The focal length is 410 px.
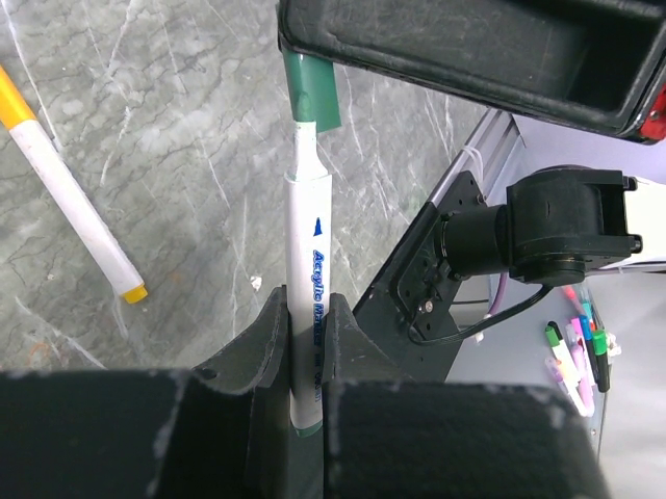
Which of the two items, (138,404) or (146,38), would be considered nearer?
(138,404)

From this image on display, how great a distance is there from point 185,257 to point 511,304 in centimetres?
41.2

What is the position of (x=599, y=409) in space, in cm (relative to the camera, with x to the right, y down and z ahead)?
(45.2, 26.4, 67.8)

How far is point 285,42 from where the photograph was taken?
9.1 centimetres

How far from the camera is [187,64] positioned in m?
0.242

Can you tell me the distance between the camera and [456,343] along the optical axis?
395mm

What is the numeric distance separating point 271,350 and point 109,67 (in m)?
0.199

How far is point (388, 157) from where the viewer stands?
37.0 cm

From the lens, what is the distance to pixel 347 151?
331 mm

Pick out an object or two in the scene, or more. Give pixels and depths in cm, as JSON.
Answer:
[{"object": "dark green cap", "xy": [312, 94], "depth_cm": 9.5}, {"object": "white pen", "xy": [308, 261], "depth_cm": 10.9}]

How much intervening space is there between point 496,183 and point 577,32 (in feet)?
1.498

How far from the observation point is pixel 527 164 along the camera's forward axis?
0.602 metres

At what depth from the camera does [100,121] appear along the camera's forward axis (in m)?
0.205

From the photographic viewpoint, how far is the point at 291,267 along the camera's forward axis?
11.0 cm

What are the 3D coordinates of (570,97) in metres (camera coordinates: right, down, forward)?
(0.056, -0.036, 0.094)

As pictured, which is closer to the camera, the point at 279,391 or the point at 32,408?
the point at 32,408

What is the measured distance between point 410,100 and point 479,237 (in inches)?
6.20
